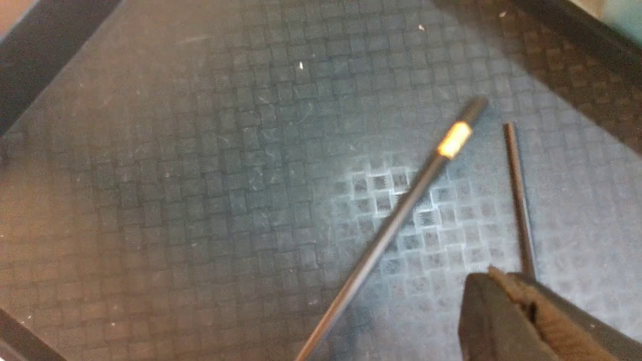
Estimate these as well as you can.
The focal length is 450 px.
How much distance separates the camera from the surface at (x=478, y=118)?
24.4 centimetres.
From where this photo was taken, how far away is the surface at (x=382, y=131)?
24.0 centimetres.
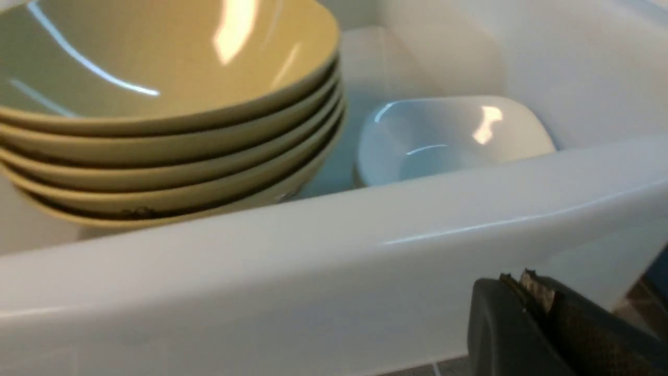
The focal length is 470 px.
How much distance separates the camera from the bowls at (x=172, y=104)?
36.2 centimetres.
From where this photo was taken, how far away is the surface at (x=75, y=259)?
14.7 centimetres.
